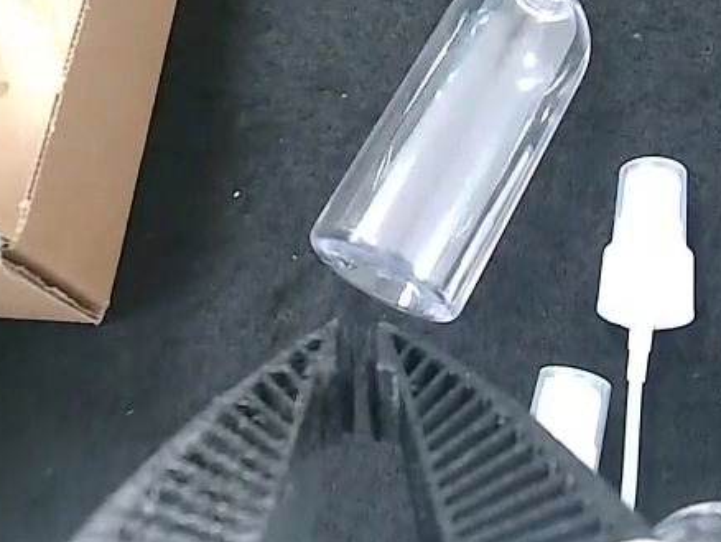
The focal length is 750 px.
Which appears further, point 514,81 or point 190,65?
point 190,65

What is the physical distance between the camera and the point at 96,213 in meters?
0.205

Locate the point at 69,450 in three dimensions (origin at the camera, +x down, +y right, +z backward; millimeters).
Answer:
(47, -76, -203)

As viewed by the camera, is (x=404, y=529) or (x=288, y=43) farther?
(x=288, y=43)

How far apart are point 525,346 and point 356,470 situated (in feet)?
0.177

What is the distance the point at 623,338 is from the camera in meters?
0.191

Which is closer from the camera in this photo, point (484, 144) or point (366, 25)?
point (484, 144)

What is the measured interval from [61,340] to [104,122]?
0.201ft

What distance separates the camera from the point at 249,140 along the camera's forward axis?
22.8 centimetres

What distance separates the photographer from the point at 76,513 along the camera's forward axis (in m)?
0.198

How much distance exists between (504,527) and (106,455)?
141mm

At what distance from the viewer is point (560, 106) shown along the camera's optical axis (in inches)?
7.80

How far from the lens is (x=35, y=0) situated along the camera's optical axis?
0.258 meters

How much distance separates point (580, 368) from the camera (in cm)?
19.0

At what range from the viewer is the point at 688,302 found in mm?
180

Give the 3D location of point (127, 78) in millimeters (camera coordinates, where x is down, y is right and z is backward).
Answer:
(-56, -67, -221)

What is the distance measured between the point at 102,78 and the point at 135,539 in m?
0.151
